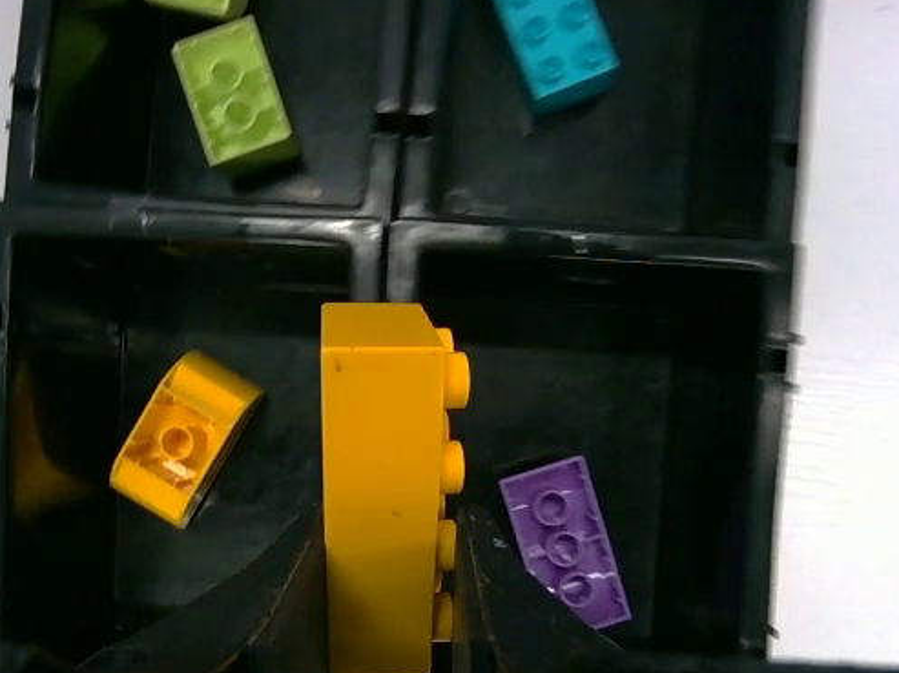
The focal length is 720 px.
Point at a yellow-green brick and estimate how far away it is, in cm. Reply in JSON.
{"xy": [225, 70], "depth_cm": 26.4}
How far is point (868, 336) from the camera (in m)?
0.285
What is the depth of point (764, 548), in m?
0.208
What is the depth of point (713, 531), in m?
0.231
